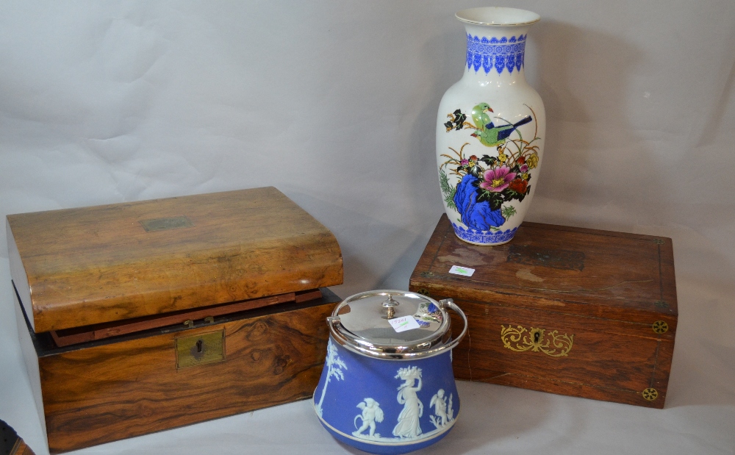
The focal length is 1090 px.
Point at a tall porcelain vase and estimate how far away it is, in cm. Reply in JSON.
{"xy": [489, 129], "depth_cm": 116.9}
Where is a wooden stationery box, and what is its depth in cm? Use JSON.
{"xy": [560, 310], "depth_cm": 112.3}
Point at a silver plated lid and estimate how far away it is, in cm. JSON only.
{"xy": [395, 324], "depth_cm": 104.5}
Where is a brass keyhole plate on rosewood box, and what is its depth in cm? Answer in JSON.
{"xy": [200, 349], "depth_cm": 107.4}
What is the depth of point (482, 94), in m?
1.178
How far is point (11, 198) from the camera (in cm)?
122.7
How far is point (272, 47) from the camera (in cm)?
126.7
